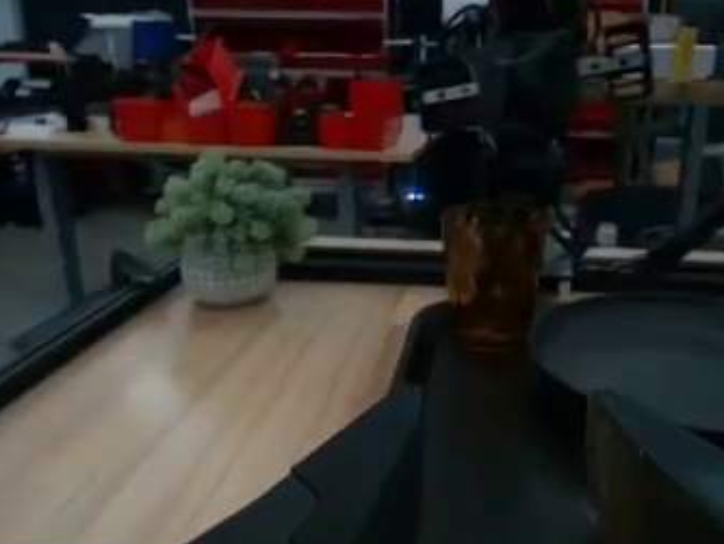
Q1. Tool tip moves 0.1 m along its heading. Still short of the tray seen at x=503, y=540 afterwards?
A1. yes

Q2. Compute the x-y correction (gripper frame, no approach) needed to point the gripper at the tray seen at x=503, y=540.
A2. 0.016 m right, then 0.192 m down

